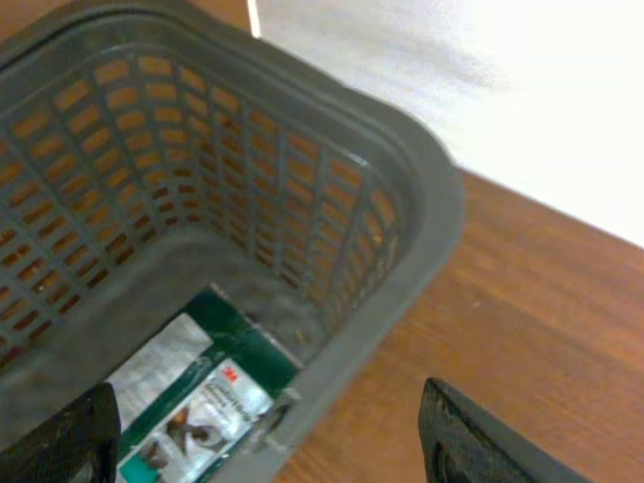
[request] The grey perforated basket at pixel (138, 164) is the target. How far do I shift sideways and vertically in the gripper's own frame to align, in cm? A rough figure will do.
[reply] Left by 12cm / down by 4cm.
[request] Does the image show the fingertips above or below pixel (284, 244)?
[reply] Below.
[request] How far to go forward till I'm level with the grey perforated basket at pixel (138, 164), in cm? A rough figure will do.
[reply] Roughly 33cm.
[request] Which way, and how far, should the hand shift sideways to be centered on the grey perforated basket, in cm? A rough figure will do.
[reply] Left by 12cm.
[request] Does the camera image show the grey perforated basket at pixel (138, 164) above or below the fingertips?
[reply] Above.
